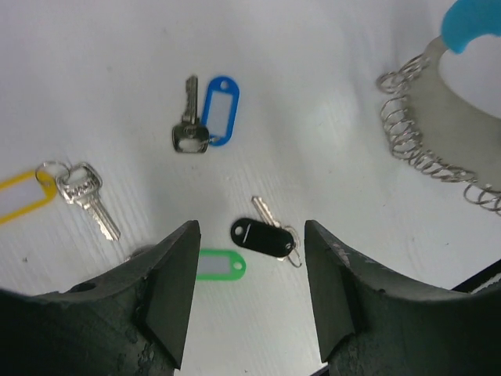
[request] Suppose the picture is drawn on a screen starting at its top row. Which shows up first, the light blue curved segment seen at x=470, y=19 or the silver key seen at x=81, y=192?
[A] the light blue curved segment
[B] the silver key
[reply] [A] the light blue curved segment
[request] Numbering the items starting from the image's right edge, which gets number 1, the silver key seen at x=81, y=192 or the light blue curved segment?
[A] the light blue curved segment
[B] the silver key
[reply] [A] the light blue curved segment
[request] For the longest reach from an image edge to the light blue curved segment, should the arm enter from the left or right edge?
[A] right
[B] left
[reply] [B] left
[request] Cutting the photo along a vertical line between the silver key seen at x=81, y=192 and the blue tag seen at x=223, y=93, which half, left or right, would the blue tag seen at x=223, y=93 end up in?
[A] right
[B] left
[reply] [A] right
[request] If the photo were read like a map with north at the top, which of the light blue curved segment or the silver key seen at x=81, y=192 would be further north?
[A] the light blue curved segment
[B] the silver key
[reply] [A] the light blue curved segment
